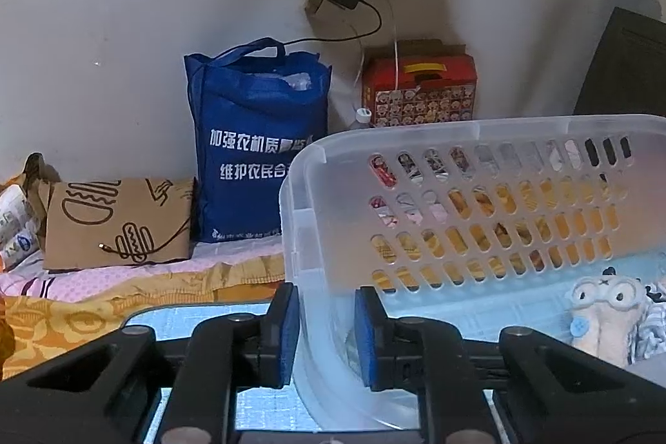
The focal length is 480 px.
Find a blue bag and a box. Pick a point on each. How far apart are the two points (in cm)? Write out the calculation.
Blue bag: pixel (253, 119), depth: about 79.9 cm
Box: pixel (436, 87), depth: about 98.7 cm
Difference in the image plane: about 36.8 cm
Depth difference = 98.7 - 79.9 = 18.8 cm
Distance = sqrt(difference in the image plane^2 + depth difference^2) = sqrt(36.8^2 + 18.8^2) = 41.3 cm
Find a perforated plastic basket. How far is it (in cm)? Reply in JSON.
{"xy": [475, 224], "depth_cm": 28.0}
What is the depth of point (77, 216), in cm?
82.6
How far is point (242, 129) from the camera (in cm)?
80.2
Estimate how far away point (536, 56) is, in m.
1.092
